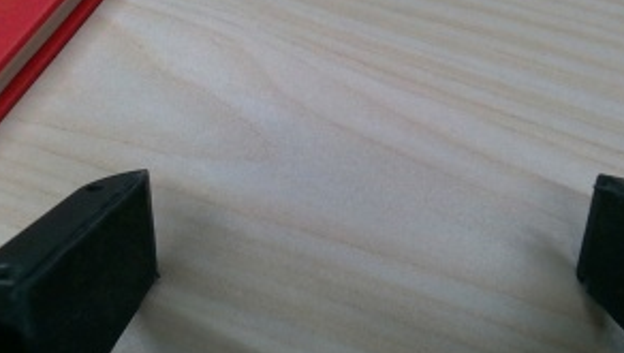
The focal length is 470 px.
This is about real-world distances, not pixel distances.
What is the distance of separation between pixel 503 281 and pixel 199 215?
6.7 cm

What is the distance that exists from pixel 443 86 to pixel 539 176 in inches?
1.26

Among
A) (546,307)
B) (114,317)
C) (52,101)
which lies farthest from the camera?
(52,101)

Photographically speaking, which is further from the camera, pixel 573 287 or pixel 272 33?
pixel 272 33

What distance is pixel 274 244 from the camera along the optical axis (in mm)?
101

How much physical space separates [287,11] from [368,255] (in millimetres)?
73

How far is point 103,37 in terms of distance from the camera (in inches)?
5.01

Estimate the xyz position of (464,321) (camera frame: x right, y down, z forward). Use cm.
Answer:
(3.1, 2.9, 9.4)

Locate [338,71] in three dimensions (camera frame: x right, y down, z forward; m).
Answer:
(0.007, -0.028, 0.121)

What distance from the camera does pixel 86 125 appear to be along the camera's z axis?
0.115 meters

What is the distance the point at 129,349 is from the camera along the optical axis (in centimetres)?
9.3

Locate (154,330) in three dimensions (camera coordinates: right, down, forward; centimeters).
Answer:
(-3.1, 3.1, 9.4)

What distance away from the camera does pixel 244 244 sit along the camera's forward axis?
10.2 cm

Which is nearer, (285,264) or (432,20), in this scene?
(285,264)

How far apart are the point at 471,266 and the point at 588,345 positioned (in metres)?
0.026

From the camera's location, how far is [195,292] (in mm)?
97

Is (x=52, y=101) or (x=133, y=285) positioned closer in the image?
(x=133, y=285)

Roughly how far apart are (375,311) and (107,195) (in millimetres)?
55

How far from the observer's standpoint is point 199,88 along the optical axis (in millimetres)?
119

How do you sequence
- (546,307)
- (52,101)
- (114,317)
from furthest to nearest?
(52,101) > (546,307) > (114,317)

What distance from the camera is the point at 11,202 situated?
107 millimetres

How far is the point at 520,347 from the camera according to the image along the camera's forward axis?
0.092 metres

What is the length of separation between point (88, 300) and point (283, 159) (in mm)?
55
